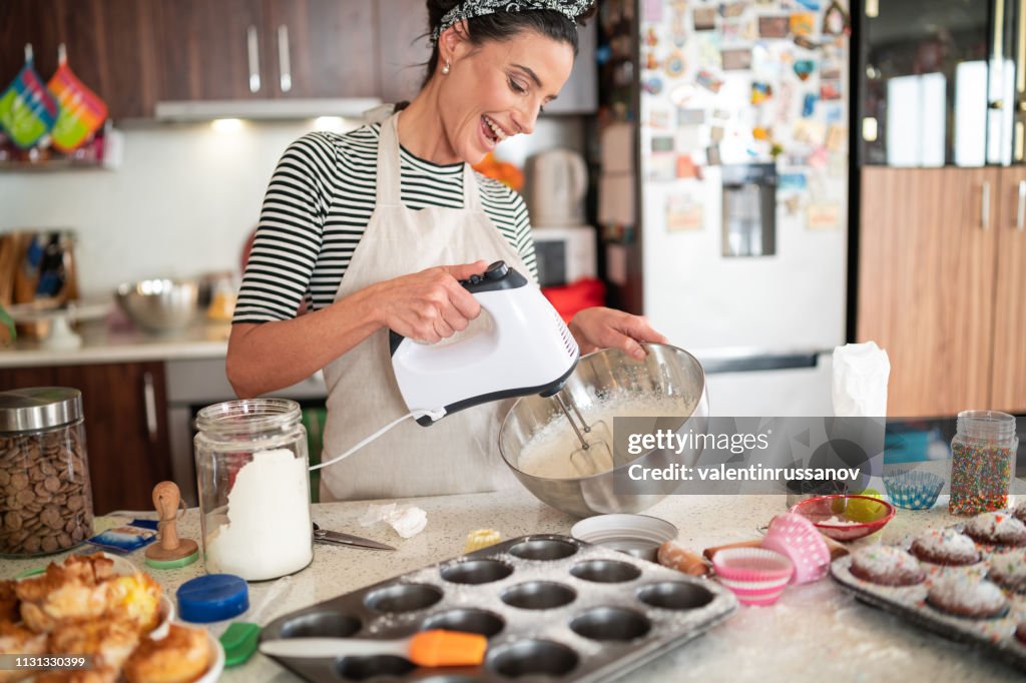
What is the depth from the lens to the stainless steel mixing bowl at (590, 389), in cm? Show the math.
Edges: (499, 430), (703, 430)
Real size parallel to the image plane ≈ 28.8 cm
Size in the image = 703 - 499 = 204 px
Focal length ≈ 890 px
Distance = focal length * real size / size in the image = 890 * 28.8 / 204 = 125.6 cm
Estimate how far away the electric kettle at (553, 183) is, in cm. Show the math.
Edges: (556, 147), (556, 228)
Real size parallel to the image plane ≈ 27.7 cm
Size in the image = 228 - 147 = 81 px
Distance = focal length * real size / size in the image = 890 * 27.7 / 81 = 304.4 cm
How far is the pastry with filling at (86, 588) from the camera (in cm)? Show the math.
Edges: (11, 593), (162, 591)
Real size parallel to the image plane ≈ 13.1 cm
Size in the image = sqrt((162 - 11)^2 + (593 - 591)^2) = 151 px
Distance = focal length * real size / size in the image = 890 * 13.1 / 151 = 77.2 cm
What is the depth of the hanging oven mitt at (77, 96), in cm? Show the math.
Edges: (63, 43), (64, 154)
Real size parallel to the image plane ≈ 33.6 cm
Size in the image = sqrt((64 - 63)^2 + (154 - 43)^2) = 111 px
Distance = focal length * real size / size in the image = 890 * 33.6 / 111 = 269.4 cm
